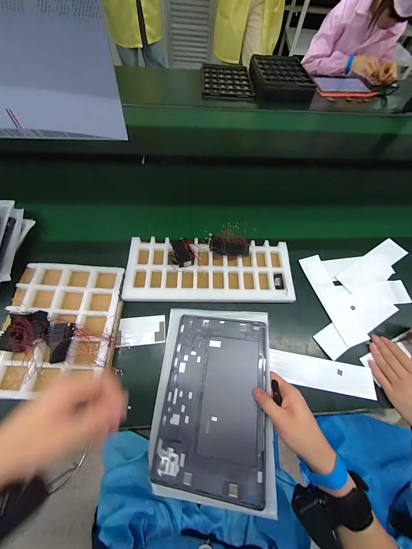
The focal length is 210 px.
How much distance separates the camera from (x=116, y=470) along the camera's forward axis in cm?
45.6

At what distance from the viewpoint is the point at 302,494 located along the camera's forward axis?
0.282 m

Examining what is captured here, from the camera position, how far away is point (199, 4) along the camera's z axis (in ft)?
5.367

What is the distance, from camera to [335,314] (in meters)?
0.473

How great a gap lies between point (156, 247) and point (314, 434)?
443mm

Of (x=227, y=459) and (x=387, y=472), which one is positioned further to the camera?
(x=387, y=472)

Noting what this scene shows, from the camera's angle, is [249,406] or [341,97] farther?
[341,97]

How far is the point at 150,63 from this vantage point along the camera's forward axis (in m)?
1.524

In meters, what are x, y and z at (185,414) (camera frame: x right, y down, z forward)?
(-0.034, 0.232, 0.344)

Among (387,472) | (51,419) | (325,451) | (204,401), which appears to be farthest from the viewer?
(387,472)

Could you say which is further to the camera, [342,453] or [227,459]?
[342,453]

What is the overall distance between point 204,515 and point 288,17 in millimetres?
2771

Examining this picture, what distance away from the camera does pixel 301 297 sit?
47.8 centimetres

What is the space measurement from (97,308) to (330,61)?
1.405 m

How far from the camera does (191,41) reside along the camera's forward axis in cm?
182.0

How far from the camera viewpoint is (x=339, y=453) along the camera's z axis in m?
0.506

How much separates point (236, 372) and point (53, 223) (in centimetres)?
56.2

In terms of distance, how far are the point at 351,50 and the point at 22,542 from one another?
246.1 cm

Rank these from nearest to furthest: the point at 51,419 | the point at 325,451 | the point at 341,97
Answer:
the point at 51,419 → the point at 325,451 → the point at 341,97

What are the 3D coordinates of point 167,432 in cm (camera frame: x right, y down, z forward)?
(-6.2, 25.3, 33.3)

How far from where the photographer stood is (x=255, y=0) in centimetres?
126.5

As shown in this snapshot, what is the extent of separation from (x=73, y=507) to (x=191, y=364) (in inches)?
39.98

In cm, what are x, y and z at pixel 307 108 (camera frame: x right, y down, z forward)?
(43.4, -70.8, 88.3)
